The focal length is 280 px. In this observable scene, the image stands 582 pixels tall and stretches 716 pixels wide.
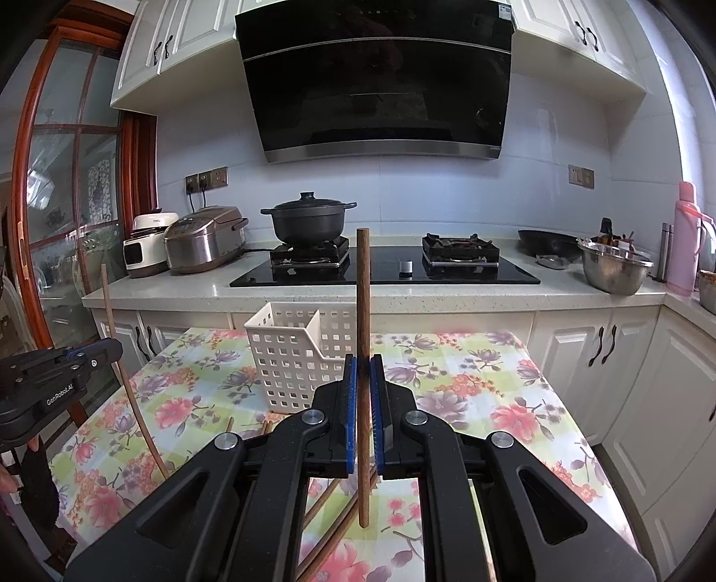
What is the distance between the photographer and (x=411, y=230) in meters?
1.10

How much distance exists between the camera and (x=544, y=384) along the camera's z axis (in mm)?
384

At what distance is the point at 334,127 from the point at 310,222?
0.41m

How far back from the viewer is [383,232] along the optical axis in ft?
3.64

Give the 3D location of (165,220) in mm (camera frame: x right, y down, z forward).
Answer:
(-793, -311, 896)

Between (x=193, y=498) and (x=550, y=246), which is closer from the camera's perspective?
(x=193, y=498)

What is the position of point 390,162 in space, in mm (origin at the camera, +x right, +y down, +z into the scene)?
(124, -533, 1006)

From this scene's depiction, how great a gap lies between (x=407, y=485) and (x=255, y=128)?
4.271ft

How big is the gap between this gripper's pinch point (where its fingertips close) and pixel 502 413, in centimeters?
32.5

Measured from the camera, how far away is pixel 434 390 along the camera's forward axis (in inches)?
16.25

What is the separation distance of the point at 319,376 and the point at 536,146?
125.6 cm

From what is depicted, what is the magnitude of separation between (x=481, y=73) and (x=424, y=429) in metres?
1.03

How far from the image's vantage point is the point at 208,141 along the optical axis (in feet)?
3.33

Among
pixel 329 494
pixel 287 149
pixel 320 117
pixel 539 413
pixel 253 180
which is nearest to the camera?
pixel 329 494

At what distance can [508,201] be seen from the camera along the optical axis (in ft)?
3.30

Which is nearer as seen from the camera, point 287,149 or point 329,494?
point 329,494

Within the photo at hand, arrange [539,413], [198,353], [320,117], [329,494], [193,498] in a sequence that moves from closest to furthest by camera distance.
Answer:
1. [193,498]
2. [329,494]
3. [539,413]
4. [198,353]
5. [320,117]

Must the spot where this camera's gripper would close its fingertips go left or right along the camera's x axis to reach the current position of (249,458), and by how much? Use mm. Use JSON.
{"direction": "left", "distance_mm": 30}

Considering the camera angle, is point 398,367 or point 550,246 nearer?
point 398,367

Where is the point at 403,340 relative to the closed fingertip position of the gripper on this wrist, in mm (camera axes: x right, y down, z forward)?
(90, 57, 442)

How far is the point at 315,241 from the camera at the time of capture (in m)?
0.79

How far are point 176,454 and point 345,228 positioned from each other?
3.277ft

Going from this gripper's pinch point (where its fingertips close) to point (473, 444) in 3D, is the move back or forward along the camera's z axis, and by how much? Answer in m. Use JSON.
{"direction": "back", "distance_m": 0.065}

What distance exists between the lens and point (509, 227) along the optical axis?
41.01 inches

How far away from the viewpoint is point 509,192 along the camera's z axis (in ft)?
3.26

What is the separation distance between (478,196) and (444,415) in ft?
3.13

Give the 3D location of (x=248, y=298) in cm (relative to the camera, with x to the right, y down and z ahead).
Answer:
(-25.2, 0.5, 58.8)
